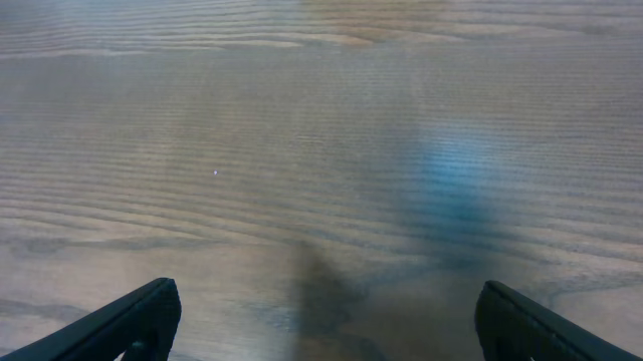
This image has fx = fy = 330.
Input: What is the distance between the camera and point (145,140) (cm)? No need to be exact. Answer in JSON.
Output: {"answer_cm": 26}
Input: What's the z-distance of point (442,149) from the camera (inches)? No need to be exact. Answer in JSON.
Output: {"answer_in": 8}
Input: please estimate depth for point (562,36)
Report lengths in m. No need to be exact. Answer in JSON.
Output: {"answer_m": 0.24}
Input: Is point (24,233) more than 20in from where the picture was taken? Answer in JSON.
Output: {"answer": false}
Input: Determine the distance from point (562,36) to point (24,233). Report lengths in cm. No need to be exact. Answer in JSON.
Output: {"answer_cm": 42}
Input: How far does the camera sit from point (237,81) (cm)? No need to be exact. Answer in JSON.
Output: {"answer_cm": 27}
